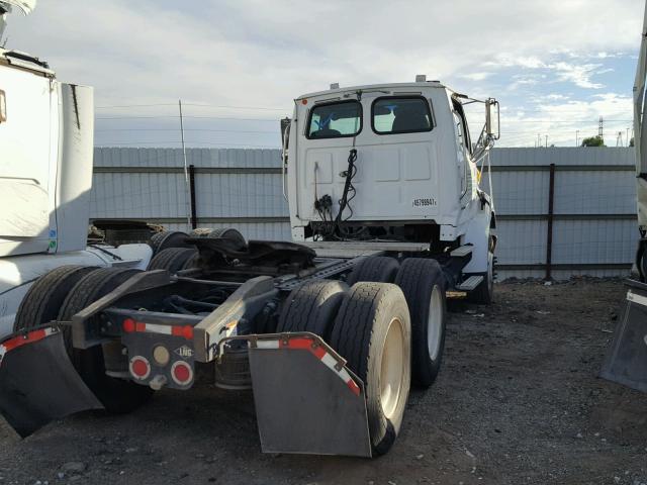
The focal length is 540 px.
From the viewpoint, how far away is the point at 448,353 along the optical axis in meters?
6.04

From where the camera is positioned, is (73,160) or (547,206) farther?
(547,206)

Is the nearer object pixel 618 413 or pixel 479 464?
pixel 479 464

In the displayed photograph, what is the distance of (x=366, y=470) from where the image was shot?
3248mm

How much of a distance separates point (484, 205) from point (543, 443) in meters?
4.87

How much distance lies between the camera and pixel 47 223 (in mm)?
4977

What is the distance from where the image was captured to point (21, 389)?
3477 millimetres

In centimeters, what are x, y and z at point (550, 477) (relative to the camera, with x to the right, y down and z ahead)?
(136, 141, 323)

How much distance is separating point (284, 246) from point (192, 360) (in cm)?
135

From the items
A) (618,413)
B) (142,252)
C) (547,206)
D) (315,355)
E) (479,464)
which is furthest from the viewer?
(547,206)

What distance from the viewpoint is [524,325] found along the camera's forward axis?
7.50 m

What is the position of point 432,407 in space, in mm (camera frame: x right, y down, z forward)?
(875, 1330, 4328)

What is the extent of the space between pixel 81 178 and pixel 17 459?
9.17 ft

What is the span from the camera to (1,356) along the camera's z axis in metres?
3.39

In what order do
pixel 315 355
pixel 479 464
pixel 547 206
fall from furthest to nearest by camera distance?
pixel 547 206 → pixel 479 464 → pixel 315 355

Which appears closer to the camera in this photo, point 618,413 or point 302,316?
point 302,316

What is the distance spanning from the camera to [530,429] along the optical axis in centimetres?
394

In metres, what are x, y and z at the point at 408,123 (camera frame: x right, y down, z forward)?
(1.04, -1.44, 6.54)

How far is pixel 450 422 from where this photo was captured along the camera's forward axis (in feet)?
13.2

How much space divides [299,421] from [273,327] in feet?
2.58

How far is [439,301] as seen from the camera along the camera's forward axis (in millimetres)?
5137

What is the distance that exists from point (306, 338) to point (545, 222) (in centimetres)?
1003

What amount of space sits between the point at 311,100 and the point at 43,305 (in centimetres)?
432
